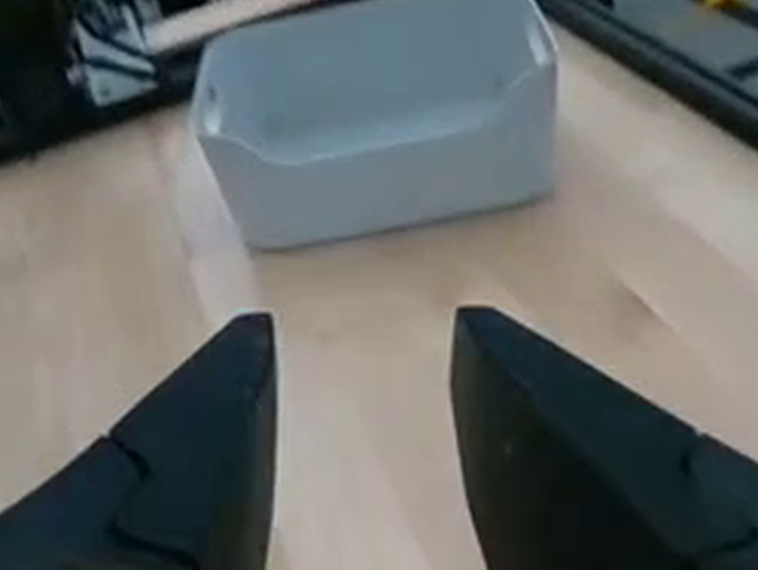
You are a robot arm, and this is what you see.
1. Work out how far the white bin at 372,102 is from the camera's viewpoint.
about 25.0 inches
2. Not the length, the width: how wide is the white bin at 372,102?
about 7.1 inches
